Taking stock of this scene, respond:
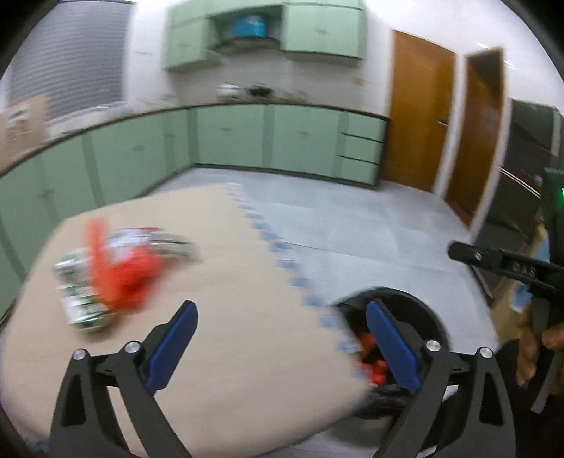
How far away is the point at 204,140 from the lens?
7.069 feet

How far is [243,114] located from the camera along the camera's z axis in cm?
190.6

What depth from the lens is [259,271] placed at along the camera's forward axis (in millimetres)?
299

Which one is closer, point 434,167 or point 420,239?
point 420,239

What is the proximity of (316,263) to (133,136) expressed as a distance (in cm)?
175.8

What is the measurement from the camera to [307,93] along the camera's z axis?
2056 millimetres

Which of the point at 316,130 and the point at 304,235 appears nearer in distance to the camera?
the point at 304,235

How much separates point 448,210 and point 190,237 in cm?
254.4

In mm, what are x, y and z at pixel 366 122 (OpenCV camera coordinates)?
(774, -1083, 1673)

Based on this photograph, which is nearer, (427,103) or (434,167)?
(427,103)

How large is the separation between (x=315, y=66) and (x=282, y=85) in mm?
457

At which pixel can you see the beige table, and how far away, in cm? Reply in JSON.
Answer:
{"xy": [225, 345], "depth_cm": 20.4}

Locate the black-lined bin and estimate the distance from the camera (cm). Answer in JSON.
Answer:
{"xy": [416, 310], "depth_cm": 51.1}

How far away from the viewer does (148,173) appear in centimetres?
166.2

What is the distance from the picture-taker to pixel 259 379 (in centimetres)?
17.6

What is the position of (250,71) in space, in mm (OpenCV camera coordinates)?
(-383, -2041, 2011)

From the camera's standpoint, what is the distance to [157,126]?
5.165 feet

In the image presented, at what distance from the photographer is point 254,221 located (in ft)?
1.317

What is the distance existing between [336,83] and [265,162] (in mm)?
1266
